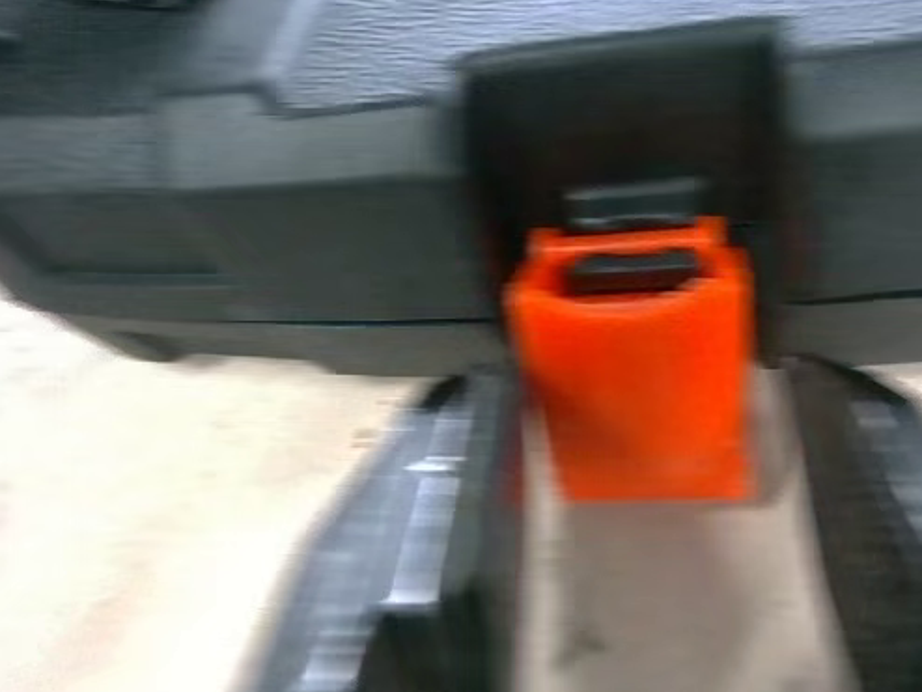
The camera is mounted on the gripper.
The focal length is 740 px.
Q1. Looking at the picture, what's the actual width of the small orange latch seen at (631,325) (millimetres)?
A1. 27 millimetres

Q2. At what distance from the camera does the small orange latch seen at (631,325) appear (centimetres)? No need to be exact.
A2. 8 centimetres

